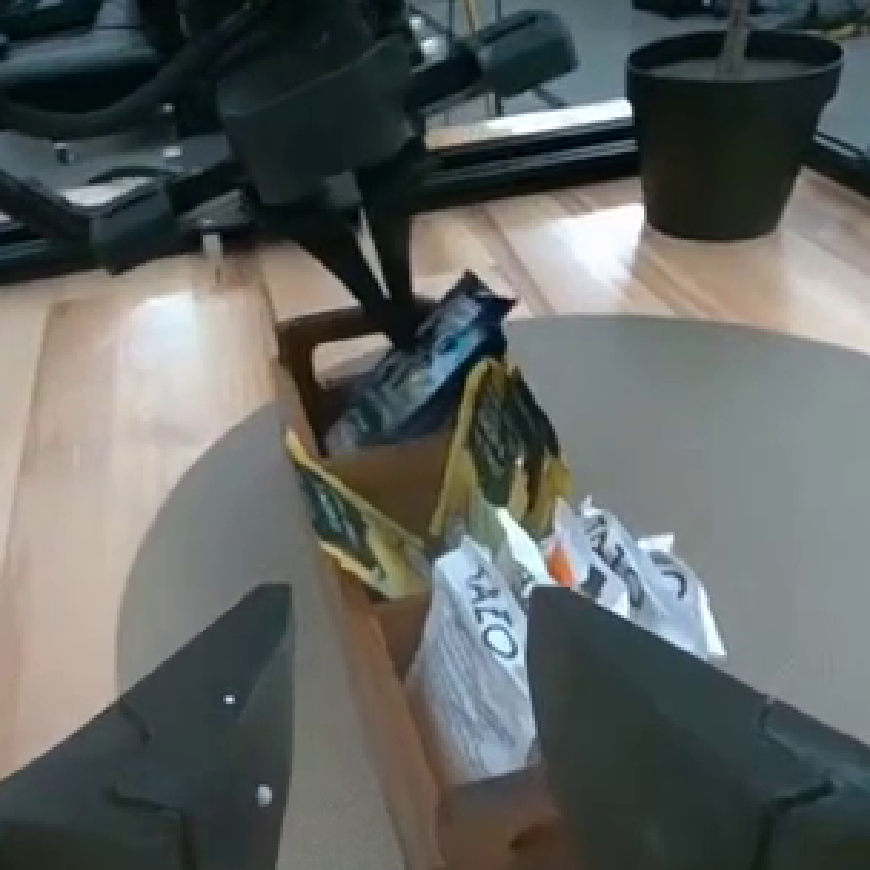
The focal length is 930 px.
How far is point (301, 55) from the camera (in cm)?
27.6
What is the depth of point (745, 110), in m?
0.51
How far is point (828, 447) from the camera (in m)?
0.39
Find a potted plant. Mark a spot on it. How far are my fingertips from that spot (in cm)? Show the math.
Where the fingertips would meet: pixel (423, 625), depth ≈ 10.9 cm
Potted plant: pixel (731, 87), depth ≈ 50.0 cm
Ahead = object depth − fingertip depth = 50.0 − 10.9 = 39.1 cm
Right of the fingertips ≈ 20.4 cm
Down from the fingertips ≈ -22.3 cm
Straight-line distance = √(ahead² + right² + down²) = √(39.1² + 20.4² + (-22.3)²) = 49.4 cm
